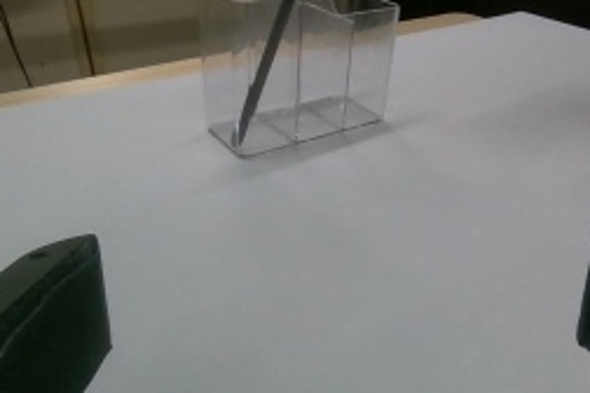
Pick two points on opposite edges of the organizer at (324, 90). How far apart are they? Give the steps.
Physical size: about 13.2 cm
Edge pixels: (202, 69), (391, 55)
Size in the image = sqrt((391 - 202)^2 + (69 - 55)^2) = 190 px
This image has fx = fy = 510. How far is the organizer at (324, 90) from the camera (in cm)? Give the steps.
Distance = focal length * physical size / size in the image = 510 * 13.2 / 190 = 35.4 cm
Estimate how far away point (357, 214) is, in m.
0.293
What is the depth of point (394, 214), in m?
0.294
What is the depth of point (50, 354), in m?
0.072
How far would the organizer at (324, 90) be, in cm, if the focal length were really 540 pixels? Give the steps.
Distance = focal length * physical size / size in the image = 540 * 13.2 / 190 = 37.5 cm
